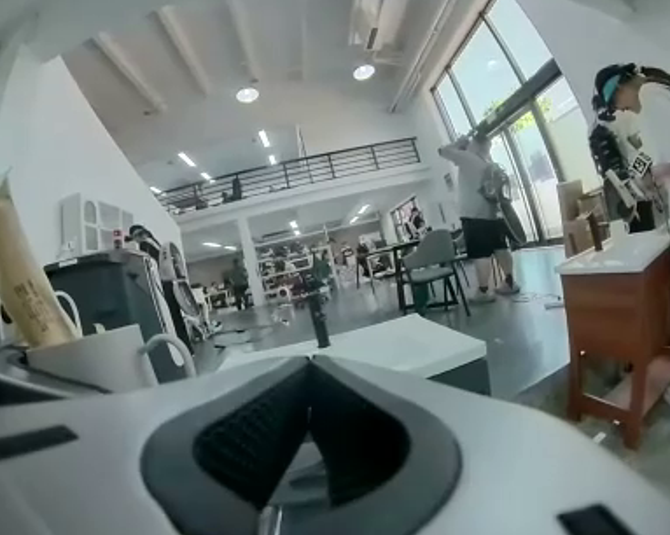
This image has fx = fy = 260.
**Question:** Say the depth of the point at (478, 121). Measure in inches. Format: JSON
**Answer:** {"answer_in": 188.0}

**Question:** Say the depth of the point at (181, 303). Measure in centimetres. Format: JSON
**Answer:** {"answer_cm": 233.9}

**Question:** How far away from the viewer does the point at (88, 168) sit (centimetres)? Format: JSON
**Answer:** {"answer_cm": 215.3}

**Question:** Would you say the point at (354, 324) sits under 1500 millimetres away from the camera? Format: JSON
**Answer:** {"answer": false}

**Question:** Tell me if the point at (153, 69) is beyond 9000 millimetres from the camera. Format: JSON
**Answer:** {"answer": false}

